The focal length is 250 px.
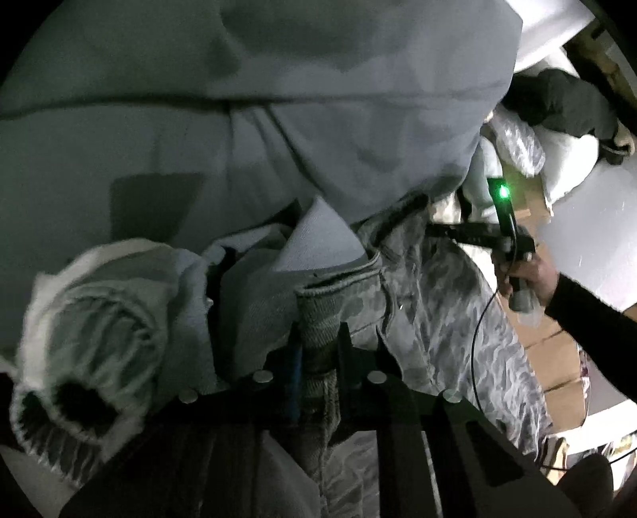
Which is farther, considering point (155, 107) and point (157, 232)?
point (157, 232)

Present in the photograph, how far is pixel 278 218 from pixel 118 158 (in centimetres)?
13.8

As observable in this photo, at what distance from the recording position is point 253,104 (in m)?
0.125

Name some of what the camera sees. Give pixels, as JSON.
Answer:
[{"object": "ribbed grey cuff", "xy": [80, 359]}]

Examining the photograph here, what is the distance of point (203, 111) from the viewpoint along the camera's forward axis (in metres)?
0.111

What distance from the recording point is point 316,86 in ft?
0.417

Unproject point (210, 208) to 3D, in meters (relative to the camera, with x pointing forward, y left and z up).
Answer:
(0.154, 0.072, 0.040)

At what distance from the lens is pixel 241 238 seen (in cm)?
17.5

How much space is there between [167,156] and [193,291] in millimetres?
83

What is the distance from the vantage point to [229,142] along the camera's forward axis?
136 mm

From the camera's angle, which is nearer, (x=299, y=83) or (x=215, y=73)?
(x=215, y=73)

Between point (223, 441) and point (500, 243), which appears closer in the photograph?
point (223, 441)

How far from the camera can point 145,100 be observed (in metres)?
0.078

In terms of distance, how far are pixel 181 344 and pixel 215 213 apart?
0.092m

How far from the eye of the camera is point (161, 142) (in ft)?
0.338

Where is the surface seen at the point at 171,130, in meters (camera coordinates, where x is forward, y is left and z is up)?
(0.104, 0.079, 0.076)

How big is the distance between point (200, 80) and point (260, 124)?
0.188 ft

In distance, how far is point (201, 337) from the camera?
0.125 meters
